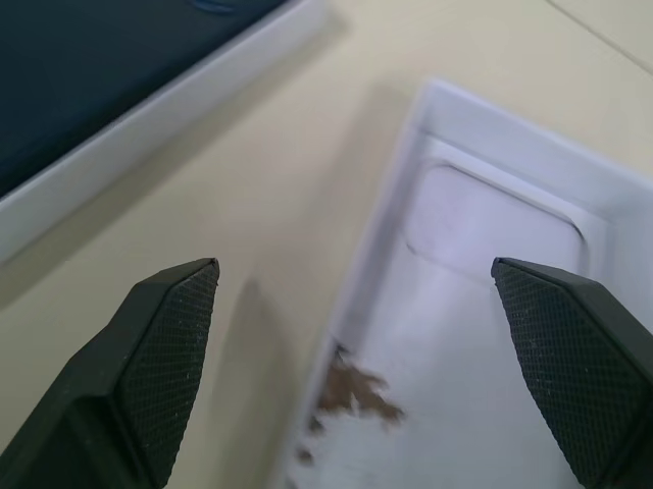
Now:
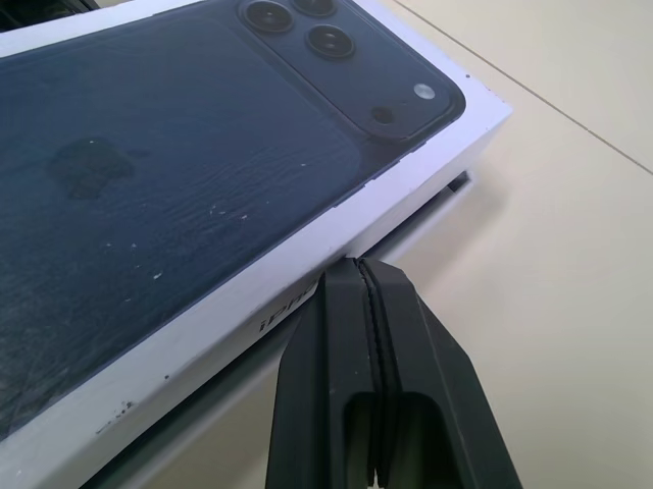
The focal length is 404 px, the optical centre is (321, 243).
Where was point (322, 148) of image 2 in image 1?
out of view
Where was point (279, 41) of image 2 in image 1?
out of view
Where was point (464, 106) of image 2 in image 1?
out of view
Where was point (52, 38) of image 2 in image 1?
out of view
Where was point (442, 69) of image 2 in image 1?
out of view
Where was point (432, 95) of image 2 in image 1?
out of view
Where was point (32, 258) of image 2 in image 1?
out of view
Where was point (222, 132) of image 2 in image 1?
out of view
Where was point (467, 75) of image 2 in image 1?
out of view
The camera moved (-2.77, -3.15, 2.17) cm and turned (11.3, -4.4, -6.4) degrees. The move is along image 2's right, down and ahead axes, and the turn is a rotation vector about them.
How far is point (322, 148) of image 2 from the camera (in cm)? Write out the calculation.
In image 1: out of view, so can't triangulate
Depth by eye ≈ 10.1 cm
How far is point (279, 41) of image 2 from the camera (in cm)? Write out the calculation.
In image 1: out of view, so can't triangulate
Depth by eye ≈ 12.0 cm
